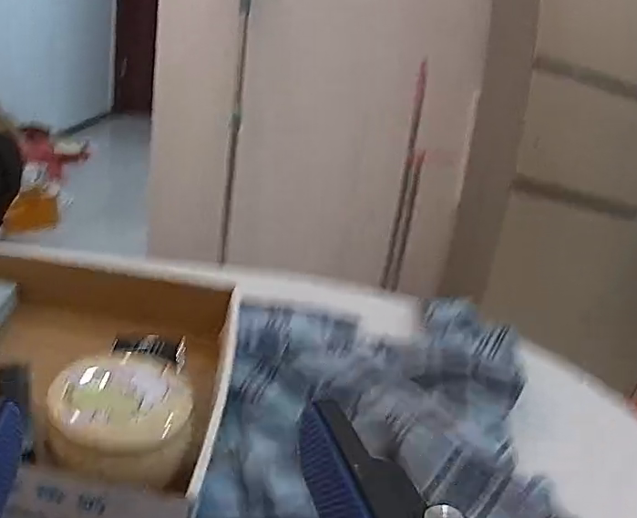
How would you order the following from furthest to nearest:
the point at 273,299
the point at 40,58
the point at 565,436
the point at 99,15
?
1. the point at 99,15
2. the point at 40,58
3. the point at 273,299
4. the point at 565,436

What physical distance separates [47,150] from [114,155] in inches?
33.08

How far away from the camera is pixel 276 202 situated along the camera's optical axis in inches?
66.14

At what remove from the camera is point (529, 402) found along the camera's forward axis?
39.5 centimetres

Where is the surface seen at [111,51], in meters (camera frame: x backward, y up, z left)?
(-4.074, 1.695, 1.589)

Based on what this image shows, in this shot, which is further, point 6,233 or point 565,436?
point 6,233

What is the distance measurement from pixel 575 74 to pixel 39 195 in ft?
6.57

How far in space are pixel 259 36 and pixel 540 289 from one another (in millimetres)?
999

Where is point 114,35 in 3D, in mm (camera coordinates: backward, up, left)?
(-4006, 1811, 1541)

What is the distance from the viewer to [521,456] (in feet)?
1.11

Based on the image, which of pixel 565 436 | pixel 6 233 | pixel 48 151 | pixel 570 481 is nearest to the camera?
pixel 570 481

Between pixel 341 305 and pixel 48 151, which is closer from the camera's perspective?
pixel 341 305

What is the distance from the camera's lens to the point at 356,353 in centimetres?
38.1

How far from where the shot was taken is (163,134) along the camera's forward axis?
1.62 m

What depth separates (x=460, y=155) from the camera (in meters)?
1.60

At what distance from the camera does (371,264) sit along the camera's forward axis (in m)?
1.74

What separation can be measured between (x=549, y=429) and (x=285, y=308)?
0.23m

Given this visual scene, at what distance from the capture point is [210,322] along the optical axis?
1.247ft

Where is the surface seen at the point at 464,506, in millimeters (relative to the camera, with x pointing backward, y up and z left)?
(-259, -121, -81)

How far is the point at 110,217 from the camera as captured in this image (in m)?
2.43

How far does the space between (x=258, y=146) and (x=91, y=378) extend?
1.43 meters

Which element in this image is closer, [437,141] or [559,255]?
[559,255]

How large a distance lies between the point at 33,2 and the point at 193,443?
11.040 feet
